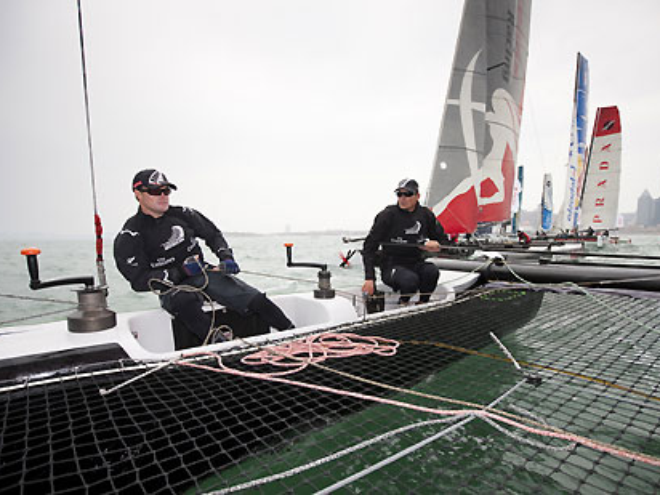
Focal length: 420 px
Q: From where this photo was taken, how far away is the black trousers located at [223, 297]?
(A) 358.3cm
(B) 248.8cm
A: B
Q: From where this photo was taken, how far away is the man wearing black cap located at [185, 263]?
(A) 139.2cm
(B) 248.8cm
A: B
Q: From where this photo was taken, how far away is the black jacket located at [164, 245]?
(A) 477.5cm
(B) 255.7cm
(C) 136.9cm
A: B
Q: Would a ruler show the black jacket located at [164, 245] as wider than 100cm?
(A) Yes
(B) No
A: B
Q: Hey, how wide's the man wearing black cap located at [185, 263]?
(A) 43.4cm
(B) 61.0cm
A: B
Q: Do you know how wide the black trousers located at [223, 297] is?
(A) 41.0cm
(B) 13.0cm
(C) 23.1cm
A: A
